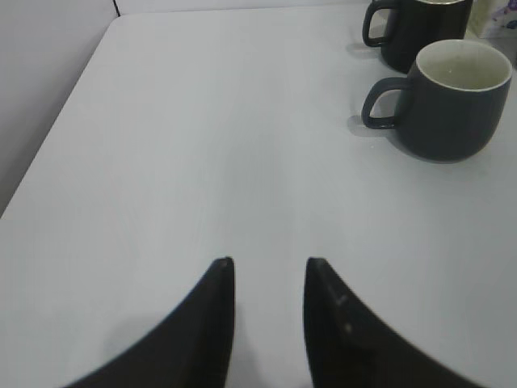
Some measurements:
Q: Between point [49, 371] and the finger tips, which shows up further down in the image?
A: point [49, 371]
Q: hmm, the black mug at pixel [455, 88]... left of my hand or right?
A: right
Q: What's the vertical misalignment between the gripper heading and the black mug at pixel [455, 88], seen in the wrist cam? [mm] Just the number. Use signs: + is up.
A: +29
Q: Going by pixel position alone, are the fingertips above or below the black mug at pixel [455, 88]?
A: below
